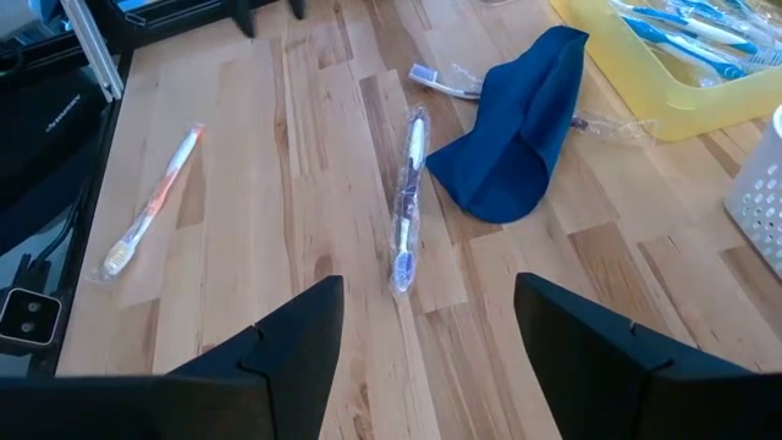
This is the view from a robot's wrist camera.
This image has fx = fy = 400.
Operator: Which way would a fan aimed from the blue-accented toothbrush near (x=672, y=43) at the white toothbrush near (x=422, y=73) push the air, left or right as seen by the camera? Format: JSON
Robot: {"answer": "left"}
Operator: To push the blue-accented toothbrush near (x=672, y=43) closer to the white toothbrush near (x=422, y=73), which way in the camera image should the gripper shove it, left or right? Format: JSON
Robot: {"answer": "left"}
